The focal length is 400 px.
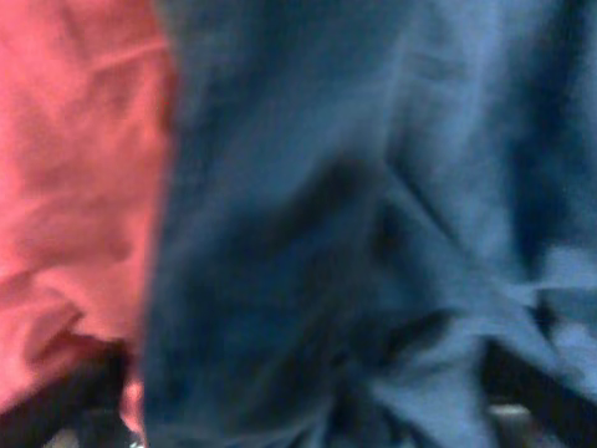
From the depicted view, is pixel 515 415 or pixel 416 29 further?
pixel 416 29

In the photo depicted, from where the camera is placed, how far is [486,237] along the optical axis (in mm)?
119

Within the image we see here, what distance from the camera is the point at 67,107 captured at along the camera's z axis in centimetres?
11.3

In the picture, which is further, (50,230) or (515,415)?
(50,230)

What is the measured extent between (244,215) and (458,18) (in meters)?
0.085

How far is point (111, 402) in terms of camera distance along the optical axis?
0.091 metres

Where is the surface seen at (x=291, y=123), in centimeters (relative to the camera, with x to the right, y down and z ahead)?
(-0.2, -2.8, 11.4)

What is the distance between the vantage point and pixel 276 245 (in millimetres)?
116

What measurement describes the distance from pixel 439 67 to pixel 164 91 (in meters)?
0.081

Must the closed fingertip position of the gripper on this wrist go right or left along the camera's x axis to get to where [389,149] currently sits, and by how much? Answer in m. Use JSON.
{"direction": "right", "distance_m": 0.027}

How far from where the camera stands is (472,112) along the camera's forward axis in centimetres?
11.9

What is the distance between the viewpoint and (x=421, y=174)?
118 mm

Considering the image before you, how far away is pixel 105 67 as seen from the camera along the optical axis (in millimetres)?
113

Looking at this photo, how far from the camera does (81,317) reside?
10.9 cm

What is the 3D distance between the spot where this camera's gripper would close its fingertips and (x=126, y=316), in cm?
5.0

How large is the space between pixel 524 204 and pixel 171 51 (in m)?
0.113

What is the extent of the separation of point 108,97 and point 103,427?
0.280 feet

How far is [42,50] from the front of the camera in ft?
0.361

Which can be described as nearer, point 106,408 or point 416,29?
point 106,408

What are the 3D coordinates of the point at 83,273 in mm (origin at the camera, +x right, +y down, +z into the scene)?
(-60, 14, 113)

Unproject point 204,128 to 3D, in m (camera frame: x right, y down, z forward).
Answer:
(-0.027, -0.027, 0.115)

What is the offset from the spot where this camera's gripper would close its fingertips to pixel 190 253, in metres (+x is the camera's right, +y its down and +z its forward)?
(-0.030, -0.026, 0.018)

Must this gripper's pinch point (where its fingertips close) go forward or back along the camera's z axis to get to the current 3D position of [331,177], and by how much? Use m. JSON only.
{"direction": "forward", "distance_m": 0.021}

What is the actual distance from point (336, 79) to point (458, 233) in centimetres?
5.7

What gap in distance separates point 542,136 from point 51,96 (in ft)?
0.468
